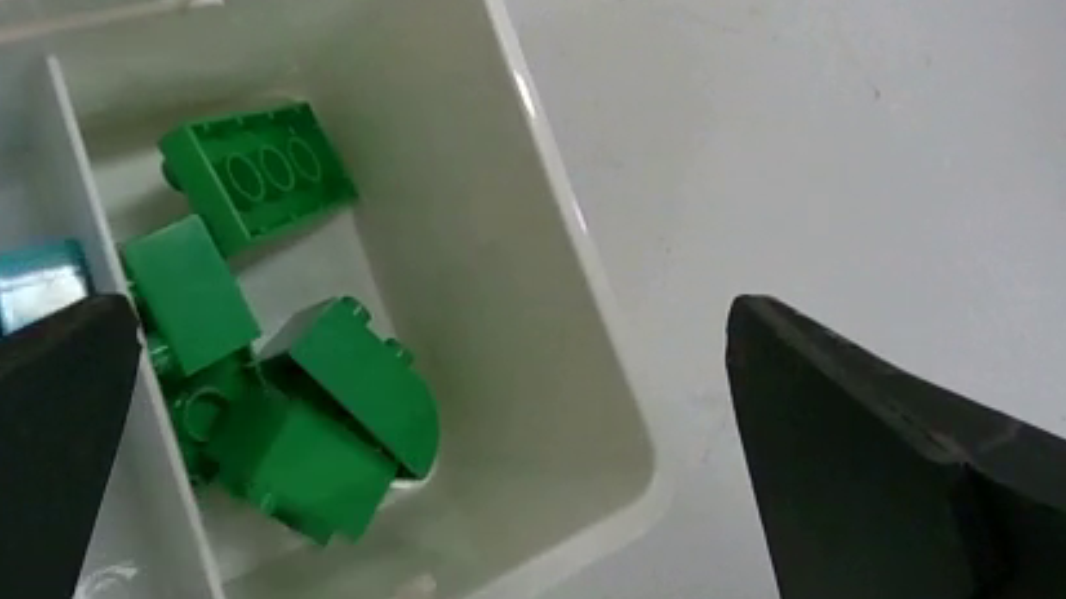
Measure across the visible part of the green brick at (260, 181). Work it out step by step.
True span: about 3.2 cm
Edge pixels: (228, 117), (285, 230)
Apparent span = sqrt((285 - 228)^2 + (230 - 117)^2) = 127 px
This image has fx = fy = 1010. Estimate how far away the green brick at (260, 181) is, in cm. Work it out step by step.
Depth = focal length * true span / apparent span = 1010 * 3.2 / 127 = 25.4 cm
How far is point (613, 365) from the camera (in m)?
0.217
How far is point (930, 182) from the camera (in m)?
0.412
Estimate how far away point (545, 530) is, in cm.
21.2
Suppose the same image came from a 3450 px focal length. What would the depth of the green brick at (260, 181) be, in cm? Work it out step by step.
Depth = focal length * true span / apparent span = 3450 * 3.2 / 127 = 86.9 cm
